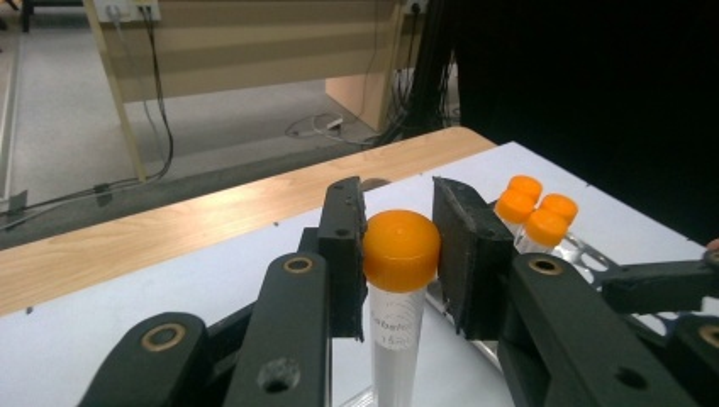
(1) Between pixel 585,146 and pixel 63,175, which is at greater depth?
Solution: pixel 63,175
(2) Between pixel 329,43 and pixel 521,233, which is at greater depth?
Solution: pixel 329,43
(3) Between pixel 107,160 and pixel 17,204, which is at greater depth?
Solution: pixel 107,160
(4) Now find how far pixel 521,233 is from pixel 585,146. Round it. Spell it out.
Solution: three feet
